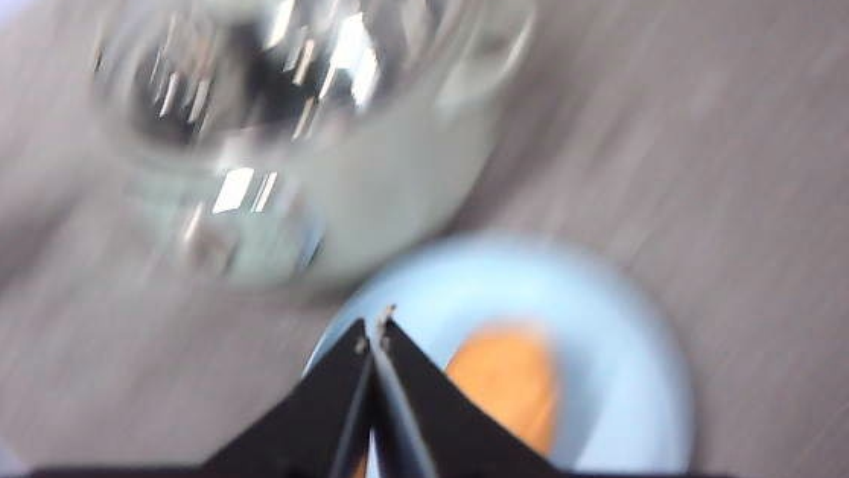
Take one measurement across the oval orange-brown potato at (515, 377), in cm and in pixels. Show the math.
True size ≈ 5.5 cm
Edges: (472, 334), (555, 418)
Size in pixels = √((555 - 472)² + (418 - 334)²) = 118 px
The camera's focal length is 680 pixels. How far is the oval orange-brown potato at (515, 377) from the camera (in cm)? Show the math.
Distance from the camera = focal length × true size / size in pixels = 680 × 5.5 / 118 = 31.7 cm
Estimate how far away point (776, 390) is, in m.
0.35
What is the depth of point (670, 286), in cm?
40.0
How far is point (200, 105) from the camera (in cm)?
48.0
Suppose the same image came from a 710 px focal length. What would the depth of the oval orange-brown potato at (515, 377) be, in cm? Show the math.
Distance from the camera = focal length × true size / size in pixels = 710 × 5.5 / 118 = 33.1 cm
